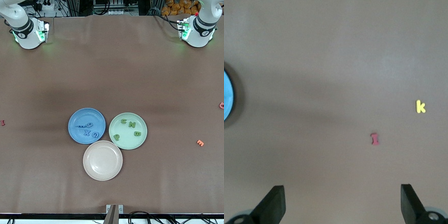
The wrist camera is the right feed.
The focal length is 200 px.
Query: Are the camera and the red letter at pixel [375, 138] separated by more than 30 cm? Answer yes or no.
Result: yes
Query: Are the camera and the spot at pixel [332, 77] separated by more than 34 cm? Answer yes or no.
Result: yes
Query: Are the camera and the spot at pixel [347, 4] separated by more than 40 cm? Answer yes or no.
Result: yes
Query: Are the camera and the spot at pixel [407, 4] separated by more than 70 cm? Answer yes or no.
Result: no
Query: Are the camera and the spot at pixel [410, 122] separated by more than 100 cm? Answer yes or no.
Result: no
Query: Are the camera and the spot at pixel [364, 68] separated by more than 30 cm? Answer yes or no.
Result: yes
